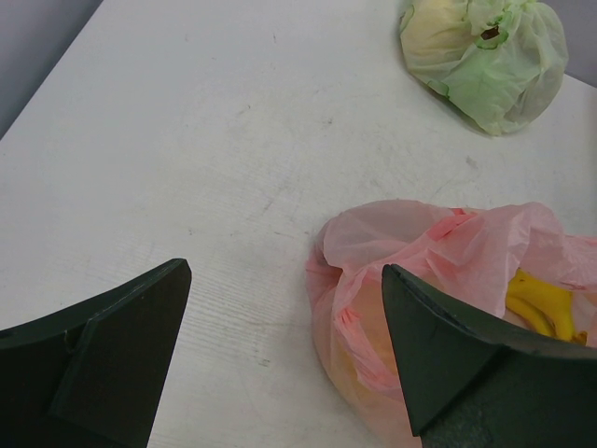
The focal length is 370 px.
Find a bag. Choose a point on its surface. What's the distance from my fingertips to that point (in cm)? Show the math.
Where the fingertips would meet: at (284, 270), depth ≈ 14.9 cm
Bag: at (492, 55), depth ≈ 43.3 cm
Forward = object depth − fingertip depth = 43.3 − 14.9 = 28.4 cm
Right of the fingertips ≈ 23.8 cm
Down from the fingertips ≈ -22.3 cm
Straight-line distance = √(forward² + right² + down²) = √(28.4² + 23.8² + (-22.3)²) = 43.2 cm
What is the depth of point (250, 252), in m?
0.35
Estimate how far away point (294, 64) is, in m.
0.45
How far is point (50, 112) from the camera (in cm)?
34.5
